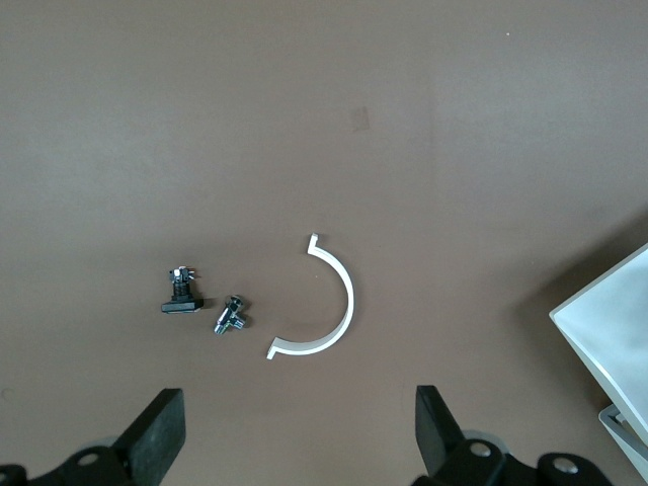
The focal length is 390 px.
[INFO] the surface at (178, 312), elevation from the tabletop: 0.8 in.
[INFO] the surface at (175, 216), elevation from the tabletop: 0.0 in.
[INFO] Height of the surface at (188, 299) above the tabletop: 0.7 in.
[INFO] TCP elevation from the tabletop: 15.5 in.
